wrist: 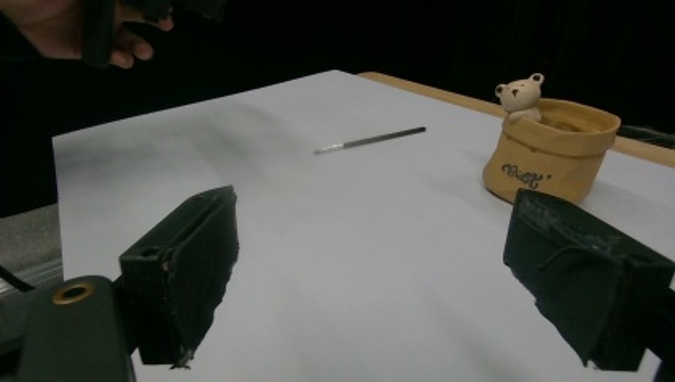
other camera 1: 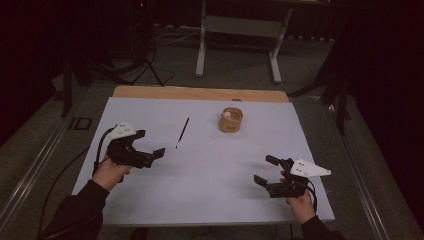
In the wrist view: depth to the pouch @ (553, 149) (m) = 0.254
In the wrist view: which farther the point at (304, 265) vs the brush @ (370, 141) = brush @ (370, 141)
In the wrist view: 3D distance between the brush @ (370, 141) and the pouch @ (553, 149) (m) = 0.210
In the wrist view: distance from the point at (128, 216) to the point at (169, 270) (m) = 0.308
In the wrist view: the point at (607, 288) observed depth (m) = 0.063
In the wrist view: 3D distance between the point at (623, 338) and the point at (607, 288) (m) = 0.011
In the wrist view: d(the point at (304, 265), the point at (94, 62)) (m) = 0.299
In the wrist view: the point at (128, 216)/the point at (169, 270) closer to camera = point at (169, 270)
